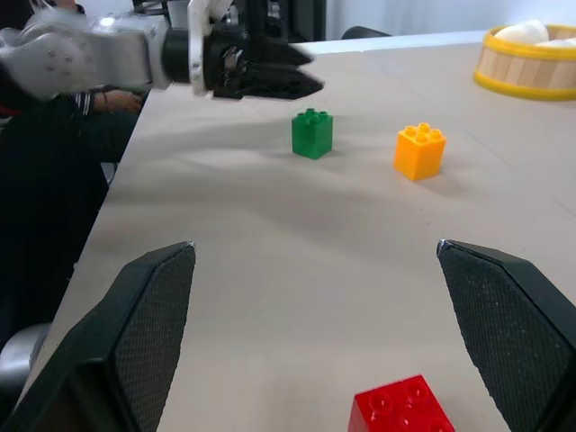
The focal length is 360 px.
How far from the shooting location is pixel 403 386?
0.494ft

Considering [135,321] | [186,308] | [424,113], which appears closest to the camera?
[135,321]

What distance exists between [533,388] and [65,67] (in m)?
0.365

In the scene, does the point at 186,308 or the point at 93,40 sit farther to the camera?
the point at 93,40

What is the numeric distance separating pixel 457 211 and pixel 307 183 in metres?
0.135

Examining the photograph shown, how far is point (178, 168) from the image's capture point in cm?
37.8

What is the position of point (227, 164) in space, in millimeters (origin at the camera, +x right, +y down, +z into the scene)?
(-59, -53, 379)

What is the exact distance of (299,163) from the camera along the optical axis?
37.6 centimetres

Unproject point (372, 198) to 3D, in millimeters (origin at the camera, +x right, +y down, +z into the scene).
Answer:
(80, -15, 325)

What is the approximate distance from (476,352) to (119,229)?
0.292 m

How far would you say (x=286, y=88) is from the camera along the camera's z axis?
331 mm

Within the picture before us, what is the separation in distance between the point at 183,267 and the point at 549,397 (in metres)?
0.078

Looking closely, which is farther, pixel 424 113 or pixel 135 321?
pixel 424 113

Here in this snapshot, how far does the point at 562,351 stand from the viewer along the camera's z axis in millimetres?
60

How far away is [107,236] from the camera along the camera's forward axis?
302mm

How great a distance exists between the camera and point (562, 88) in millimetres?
495

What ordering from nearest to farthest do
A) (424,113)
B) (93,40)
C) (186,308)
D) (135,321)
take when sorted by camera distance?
(135,321)
(186,308)
(93,40)
(424,113)

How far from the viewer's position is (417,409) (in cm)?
14.4

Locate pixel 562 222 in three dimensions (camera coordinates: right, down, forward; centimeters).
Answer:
(22.7, 0.7, 28.9)

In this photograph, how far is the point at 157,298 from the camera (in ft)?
0.239

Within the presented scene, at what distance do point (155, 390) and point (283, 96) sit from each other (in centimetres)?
30.6

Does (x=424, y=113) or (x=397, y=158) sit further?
(x=424, y=113)

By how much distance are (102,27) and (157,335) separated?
32.2cm
